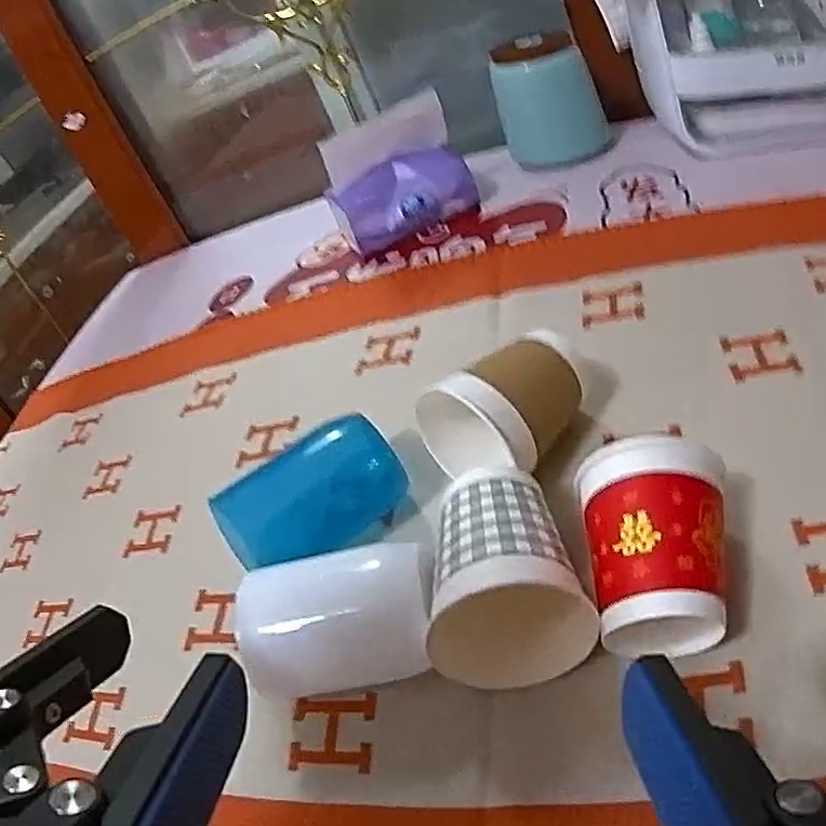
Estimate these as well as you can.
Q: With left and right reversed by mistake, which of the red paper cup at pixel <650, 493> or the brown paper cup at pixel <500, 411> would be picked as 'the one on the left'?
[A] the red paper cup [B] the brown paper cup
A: [A]
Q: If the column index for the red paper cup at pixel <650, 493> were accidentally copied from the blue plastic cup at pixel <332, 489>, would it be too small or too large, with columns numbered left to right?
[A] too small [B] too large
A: [A]
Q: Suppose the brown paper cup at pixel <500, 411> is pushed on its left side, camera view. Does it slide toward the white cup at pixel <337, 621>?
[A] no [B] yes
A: [A]
